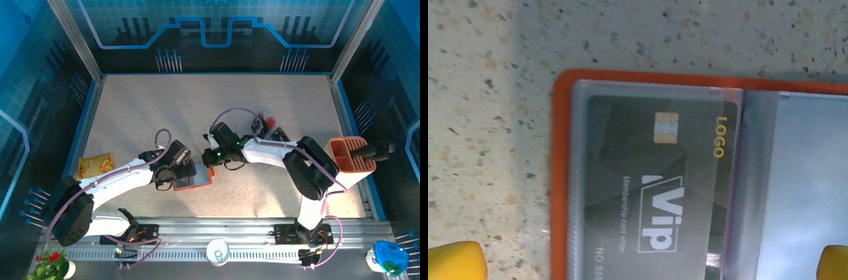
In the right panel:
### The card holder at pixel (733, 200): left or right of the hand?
right

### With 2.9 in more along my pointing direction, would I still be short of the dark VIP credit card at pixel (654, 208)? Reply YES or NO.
NO

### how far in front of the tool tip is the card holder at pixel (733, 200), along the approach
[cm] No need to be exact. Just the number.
4

